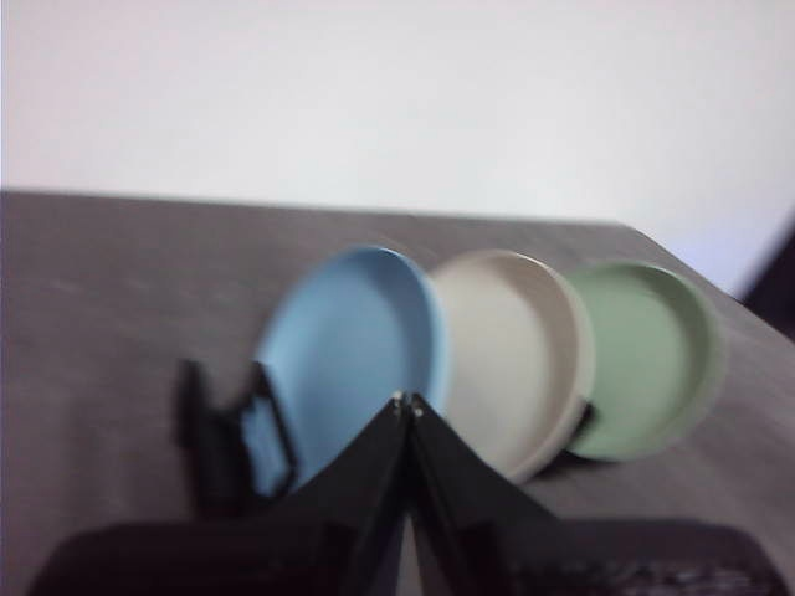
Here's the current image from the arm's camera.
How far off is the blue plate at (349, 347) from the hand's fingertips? Approx. 30.0 centimetres
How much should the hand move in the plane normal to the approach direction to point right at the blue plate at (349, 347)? Left by 4.4 centimetres / down by 11.3 centimetres
